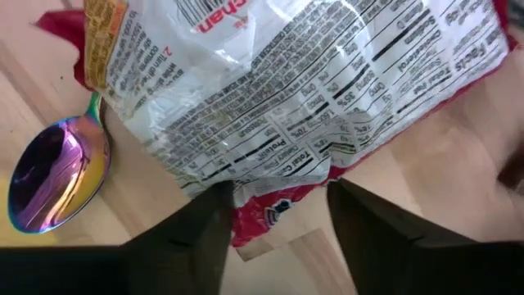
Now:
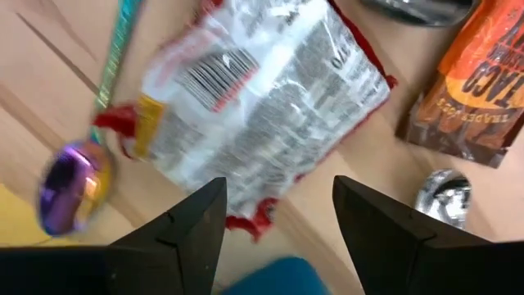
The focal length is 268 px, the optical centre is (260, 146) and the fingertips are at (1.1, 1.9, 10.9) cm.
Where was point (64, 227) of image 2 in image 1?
[39, 222]
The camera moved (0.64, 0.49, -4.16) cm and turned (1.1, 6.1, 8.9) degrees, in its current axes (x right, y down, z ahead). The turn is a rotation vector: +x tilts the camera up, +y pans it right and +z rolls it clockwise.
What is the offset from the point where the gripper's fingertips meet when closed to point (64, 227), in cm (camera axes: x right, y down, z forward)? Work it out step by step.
Same point in image 1: (39, 222)
Lens distortion: small
Corrected for the turn = (39, 222) rotated by (-1.1, -6.1, -8.9) degrees = (2, 275)
Disparity in x = 2 - 64 = -62 px
Pixels from centre = 2 - 260 = -258 px
Depth = (focal length * move right - pixels from centre * move ahead) / disparity = (268 * 0.64 - (-258) * (-4.16)) / (-62) = (171.52 - 1073.28) / (-62) = -901.76 / (-62) = 14.5 cm
Right of the camera ~ -10.8 cm
Down from the camera ~ 4.5 cm
Offset = (right, down, depth) - fingertips = (-10.8, 4.5, 14.5) - (1.1, 1.9, 10.9) = (-11.9, 2.6, 3.6) cm
Between the fingers? no
